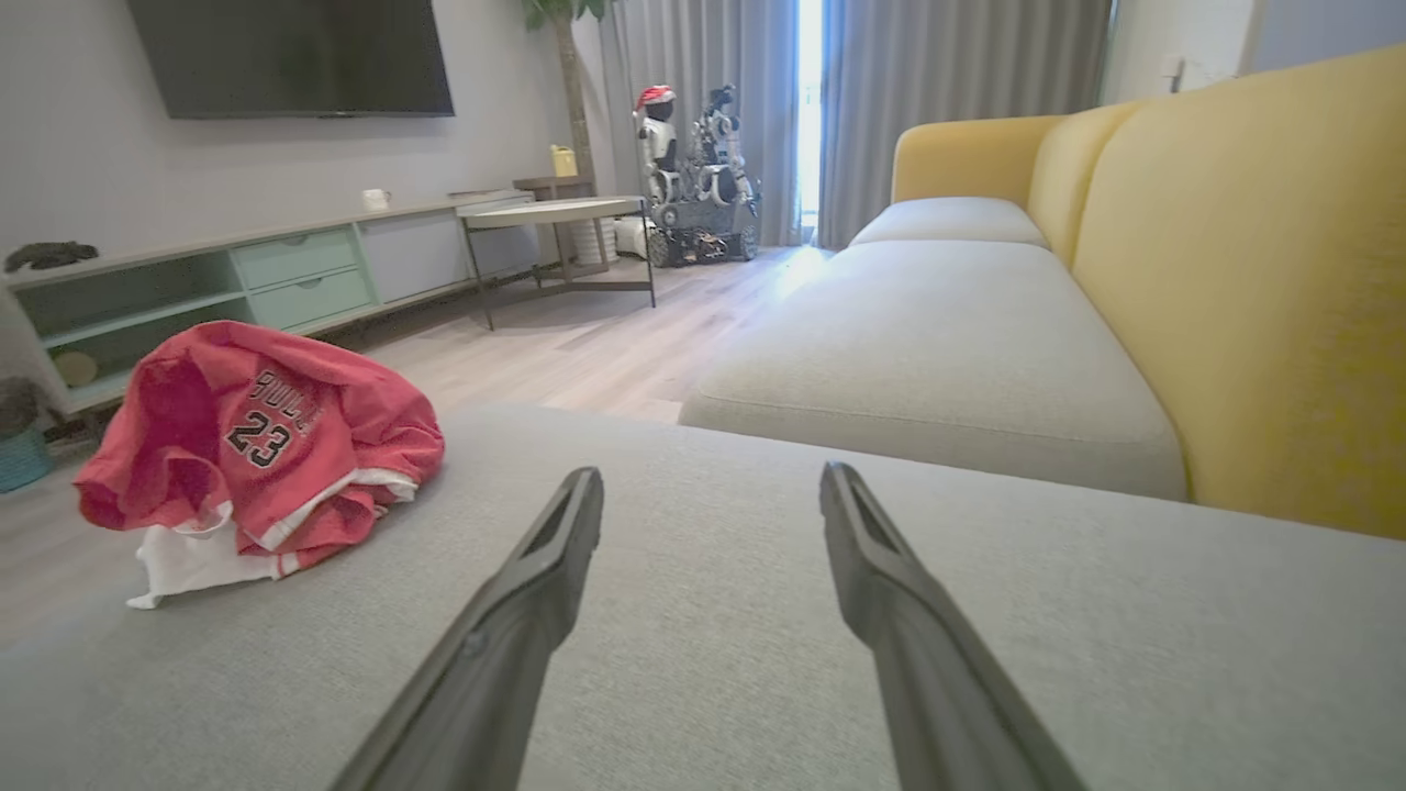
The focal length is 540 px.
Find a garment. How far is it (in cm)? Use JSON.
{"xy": [270, 437], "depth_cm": 36.9}
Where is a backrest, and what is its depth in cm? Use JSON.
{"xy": [1242, 234], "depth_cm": 51.3}
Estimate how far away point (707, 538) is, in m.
0.349
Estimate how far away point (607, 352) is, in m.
1.969
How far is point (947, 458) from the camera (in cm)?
57.6
